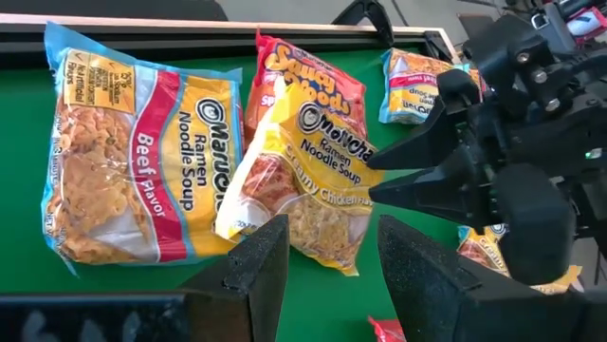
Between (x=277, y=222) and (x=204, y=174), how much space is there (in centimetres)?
12.1

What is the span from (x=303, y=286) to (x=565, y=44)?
93.5cm

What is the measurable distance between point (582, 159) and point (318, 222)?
177mm

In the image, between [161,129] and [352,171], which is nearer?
[161,129]

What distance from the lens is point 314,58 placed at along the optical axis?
11.55 inches

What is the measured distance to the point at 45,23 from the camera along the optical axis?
0.188 meters

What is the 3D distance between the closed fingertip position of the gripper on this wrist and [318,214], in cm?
12.7

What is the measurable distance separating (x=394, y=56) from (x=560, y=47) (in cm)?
65.8

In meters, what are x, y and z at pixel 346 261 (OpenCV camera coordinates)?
(0.035, 0.074, 0.261)

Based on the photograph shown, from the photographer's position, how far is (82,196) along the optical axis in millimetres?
158

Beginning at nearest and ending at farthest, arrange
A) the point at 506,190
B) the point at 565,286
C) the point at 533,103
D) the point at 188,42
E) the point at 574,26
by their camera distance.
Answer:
the point at 506,190 → the point at 533,103 → the point at 188,42 → the point at 565,286 → the point at 574,26

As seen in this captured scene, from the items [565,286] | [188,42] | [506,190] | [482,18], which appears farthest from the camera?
[482,18]

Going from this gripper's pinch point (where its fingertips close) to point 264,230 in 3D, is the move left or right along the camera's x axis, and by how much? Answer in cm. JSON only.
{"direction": "left", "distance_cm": 2.3}

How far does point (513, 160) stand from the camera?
19.3 centimetres

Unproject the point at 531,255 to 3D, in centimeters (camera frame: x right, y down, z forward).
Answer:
(11.8, 4.2, 15.9)

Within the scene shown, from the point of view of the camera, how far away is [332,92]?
291 millimetres

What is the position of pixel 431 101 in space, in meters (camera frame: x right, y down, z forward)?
(0.171, -0.100, 0.418)

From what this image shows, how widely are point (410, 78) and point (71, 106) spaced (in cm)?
37.7

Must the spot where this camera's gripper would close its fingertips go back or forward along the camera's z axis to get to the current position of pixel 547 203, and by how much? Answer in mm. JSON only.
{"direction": "forward", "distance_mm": 33}

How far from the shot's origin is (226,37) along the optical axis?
0.271 metres

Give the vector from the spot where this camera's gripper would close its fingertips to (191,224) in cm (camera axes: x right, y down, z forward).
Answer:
(-8.1, 1.2, 8.1)

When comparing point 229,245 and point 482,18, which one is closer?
point 229,245

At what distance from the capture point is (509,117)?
0.625ft

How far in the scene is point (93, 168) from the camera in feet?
0.535

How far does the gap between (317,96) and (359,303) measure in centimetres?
19.2

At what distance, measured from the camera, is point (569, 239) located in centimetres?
15.0

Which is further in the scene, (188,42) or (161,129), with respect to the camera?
(188,42)
